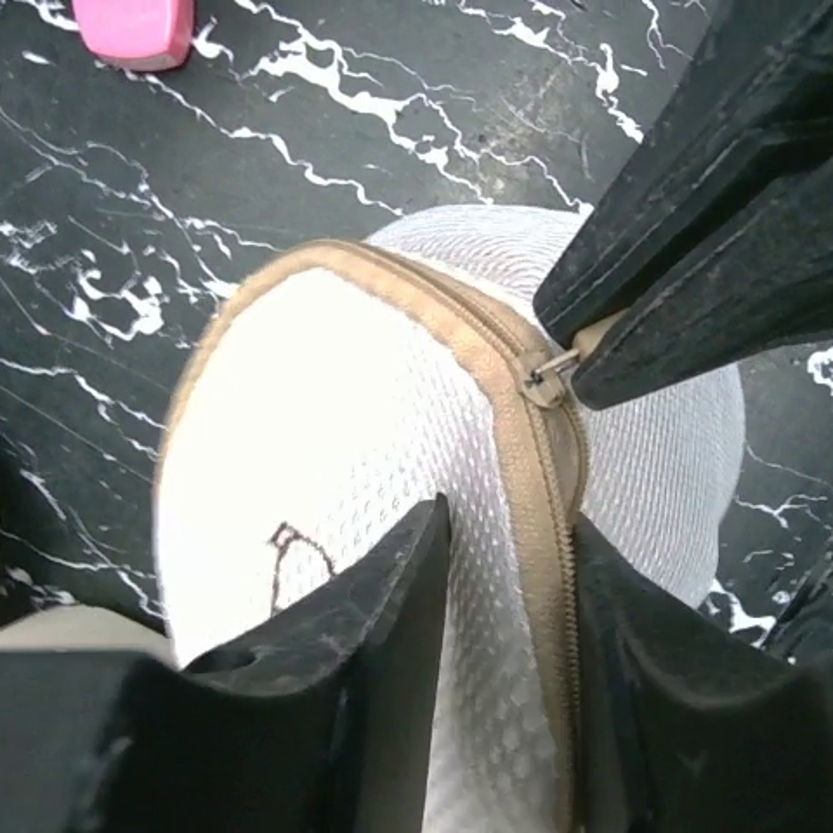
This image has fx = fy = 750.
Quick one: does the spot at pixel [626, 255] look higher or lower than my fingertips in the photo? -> higher
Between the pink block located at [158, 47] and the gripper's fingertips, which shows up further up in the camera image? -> the pink block located at [158, 47]
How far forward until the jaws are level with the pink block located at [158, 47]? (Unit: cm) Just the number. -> 22.7
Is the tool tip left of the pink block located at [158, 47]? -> no
